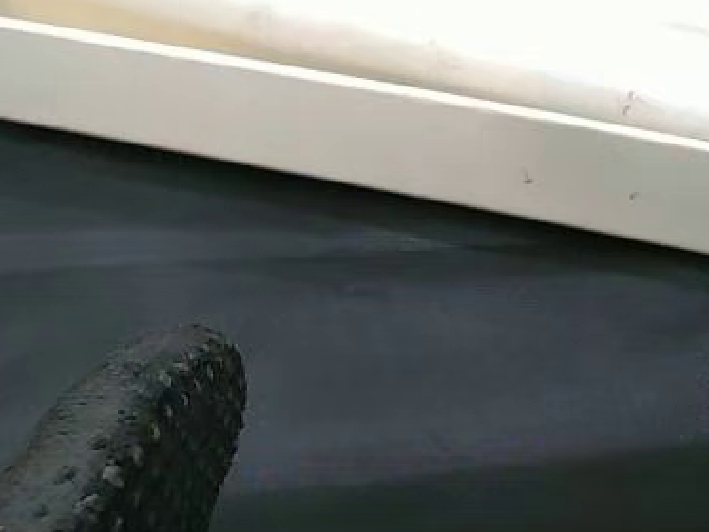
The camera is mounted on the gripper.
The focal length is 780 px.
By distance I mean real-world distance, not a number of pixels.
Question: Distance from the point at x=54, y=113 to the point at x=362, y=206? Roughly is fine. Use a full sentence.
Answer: As the crow flies, the point at x=362, y=206 to the point at x=54, y=113 is 0.10 m.

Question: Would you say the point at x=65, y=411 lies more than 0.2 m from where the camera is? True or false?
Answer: False

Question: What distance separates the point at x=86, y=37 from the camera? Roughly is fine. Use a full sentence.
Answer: The photo places the point at x=86, y=37 at a depth of 0.22 m.

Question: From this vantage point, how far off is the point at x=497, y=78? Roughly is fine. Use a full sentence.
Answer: The camera sees the point at x=497, y=78 at a depth of 0.21 m.

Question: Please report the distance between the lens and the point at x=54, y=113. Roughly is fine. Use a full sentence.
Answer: The camera sees the point at x=54, y=113 at a depth of 0.24 m.

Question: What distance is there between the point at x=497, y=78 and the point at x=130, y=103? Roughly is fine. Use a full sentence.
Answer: The direct distance between the point at x=497, y=78 and the point at x=130, y=103 works out to 0.11 m.

